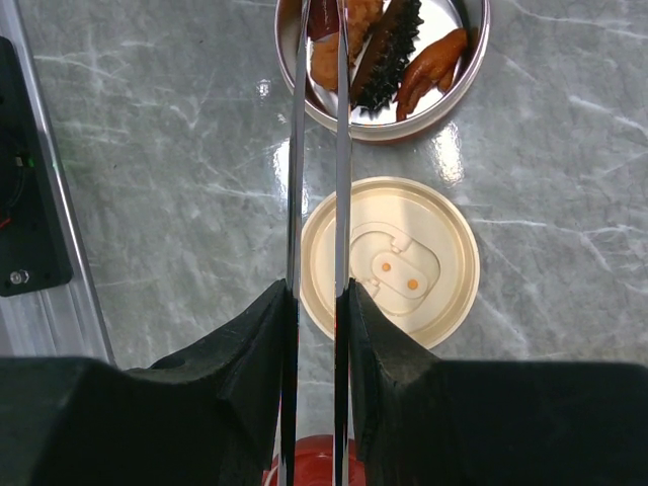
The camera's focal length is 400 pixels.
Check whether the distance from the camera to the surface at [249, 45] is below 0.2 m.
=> no
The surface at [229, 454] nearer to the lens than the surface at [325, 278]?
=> yes
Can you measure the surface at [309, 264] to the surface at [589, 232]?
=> 0.179 m
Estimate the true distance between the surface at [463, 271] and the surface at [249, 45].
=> 0.211 m
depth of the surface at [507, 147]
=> 0.250 m
